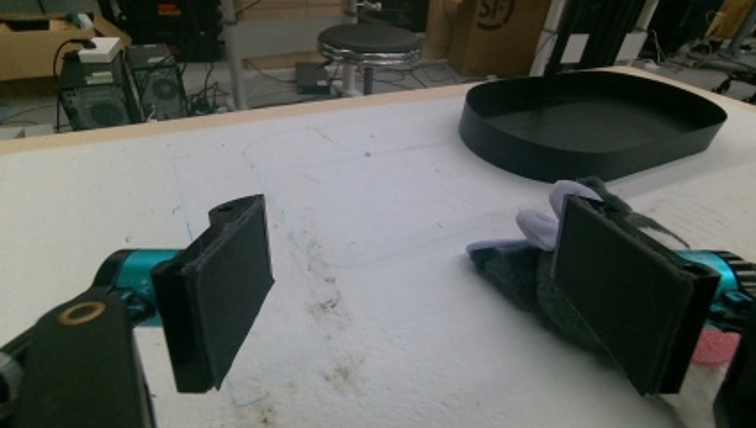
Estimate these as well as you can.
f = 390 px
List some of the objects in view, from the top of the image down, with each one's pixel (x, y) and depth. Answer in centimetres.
black computer tower: [607, 24], 201.1 cm
cardboard box: [489, 36], 242.2 cm
cardboard box: [27, 45], 178.0 cm
round black stool: [368, 47], 105.8 cm
white power adapter: [104, 50], 124.4 cm
black computer tower: [157, 81], 134.9 cm
black computer tower: [93, 95], 113.0 cm
black oval tray: [608, 125], 41.6 cm
gray plush toy: [521, 268], 19.6 cm

